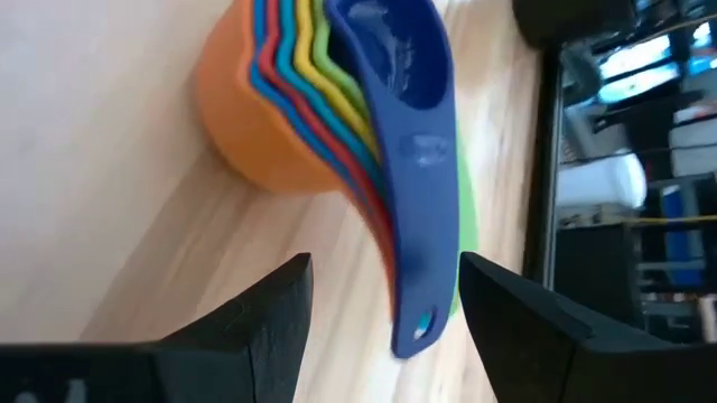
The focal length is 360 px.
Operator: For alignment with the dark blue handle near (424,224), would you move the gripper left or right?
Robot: My answer: right.
